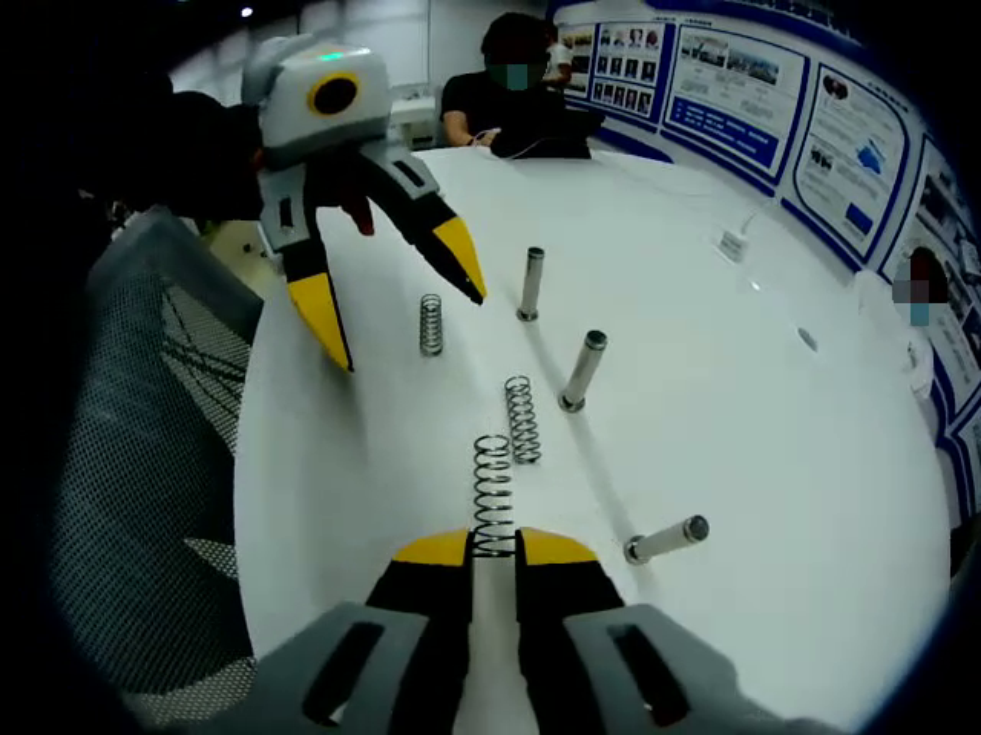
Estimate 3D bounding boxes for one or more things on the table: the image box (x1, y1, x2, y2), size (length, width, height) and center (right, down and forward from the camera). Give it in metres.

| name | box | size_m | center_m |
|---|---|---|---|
| silver metal pin | [624, 514, 710, 565] | [0.013, 0.011, 0.057] | [0.076, 0.078, 0.116] |
| silver metal pin | [559, 331, 607, 413] | [0.012, 0.011, 0.058] | [0.050, 0.005, 0.172] |

